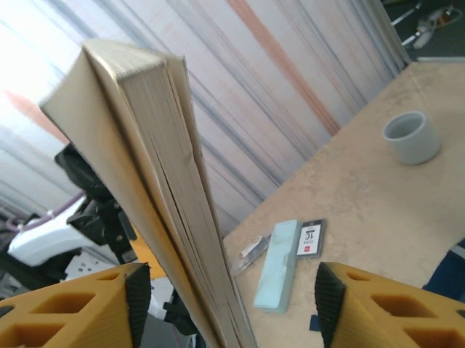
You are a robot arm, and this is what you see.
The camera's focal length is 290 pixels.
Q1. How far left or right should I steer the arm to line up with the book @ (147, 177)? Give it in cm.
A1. 2cm left, roughly.

